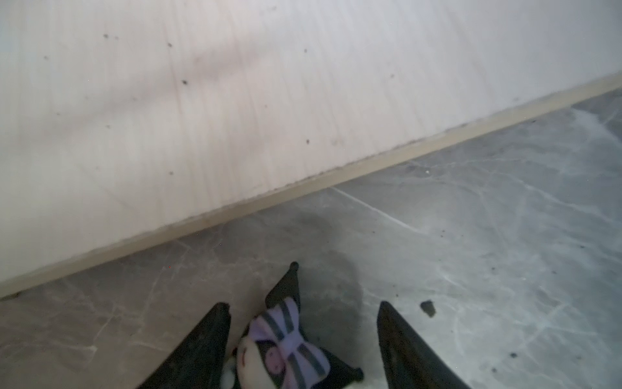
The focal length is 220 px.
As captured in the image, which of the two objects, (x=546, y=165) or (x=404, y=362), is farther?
(x=546, y=165)

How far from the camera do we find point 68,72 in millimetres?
72

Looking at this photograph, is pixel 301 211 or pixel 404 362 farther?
pixel 301 211

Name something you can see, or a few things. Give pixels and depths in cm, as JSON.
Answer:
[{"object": "purple-black-white figurine", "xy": [286, 350], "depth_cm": 8.1}]

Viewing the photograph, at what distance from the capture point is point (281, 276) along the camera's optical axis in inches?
4.61

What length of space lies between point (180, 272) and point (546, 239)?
7.59 inches

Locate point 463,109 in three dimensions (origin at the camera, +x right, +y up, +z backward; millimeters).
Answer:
(43, 20, -58)

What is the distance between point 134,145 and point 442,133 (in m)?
0.087

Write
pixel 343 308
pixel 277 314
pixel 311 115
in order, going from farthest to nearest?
pixel 343 308
pixel 277 314
pixel 311 115

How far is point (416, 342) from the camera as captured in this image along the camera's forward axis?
69 mm

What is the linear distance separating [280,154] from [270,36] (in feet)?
0.118

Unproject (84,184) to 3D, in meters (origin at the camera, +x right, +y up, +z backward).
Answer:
(-0.064, 0.002, -0.064)

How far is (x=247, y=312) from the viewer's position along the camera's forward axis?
0.115 metres

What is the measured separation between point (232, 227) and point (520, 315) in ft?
0.493

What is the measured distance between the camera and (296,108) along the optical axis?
62 millimetres

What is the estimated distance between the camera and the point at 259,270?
11.8cm

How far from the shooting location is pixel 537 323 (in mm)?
103

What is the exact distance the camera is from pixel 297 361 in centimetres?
7.9
